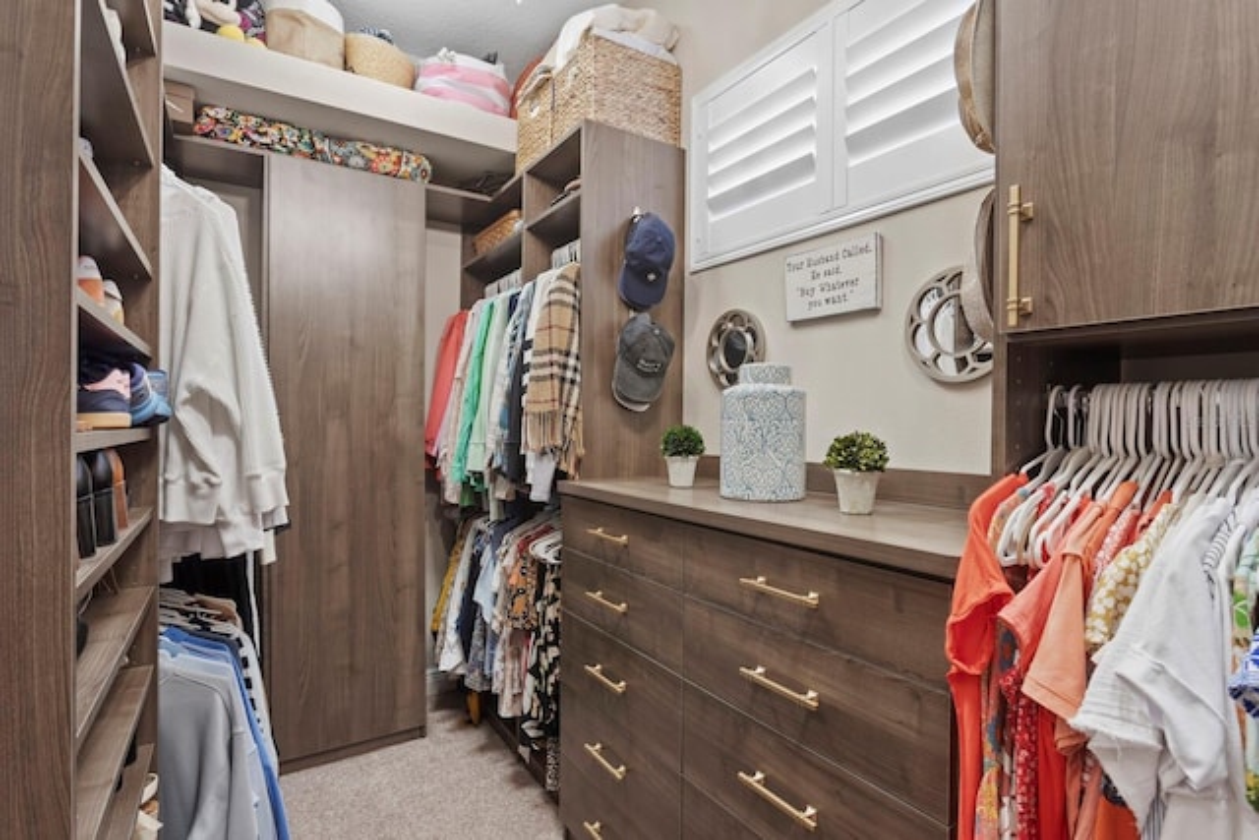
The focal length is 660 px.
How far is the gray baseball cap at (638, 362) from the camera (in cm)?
200.2
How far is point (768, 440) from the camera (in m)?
1.482
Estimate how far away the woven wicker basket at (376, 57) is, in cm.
239.5
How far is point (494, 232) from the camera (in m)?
2.754
